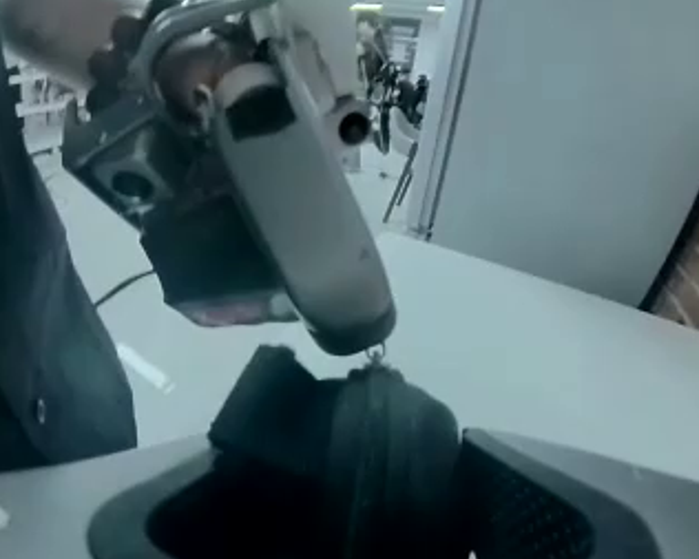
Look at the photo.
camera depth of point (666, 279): 56.4 cm.
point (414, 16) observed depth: 367.6 cm.
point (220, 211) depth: 13.8 cm.
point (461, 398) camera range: 27.4 cm.
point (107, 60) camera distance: 12.8 cm.
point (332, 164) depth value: 8.2 cm.
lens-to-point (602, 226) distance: 53.8 cm.
